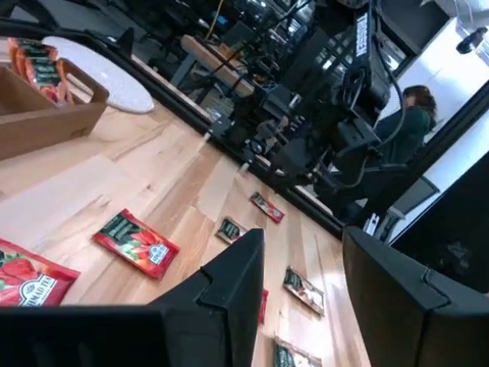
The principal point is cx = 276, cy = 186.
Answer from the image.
Could you estimate how far the red sachet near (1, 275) is from the gripper's fingertips in each direction? Please give signed x, y, z in cm, where the axes are x forward, y left, z up.
Answer: 11.2, 19.7, -4.1
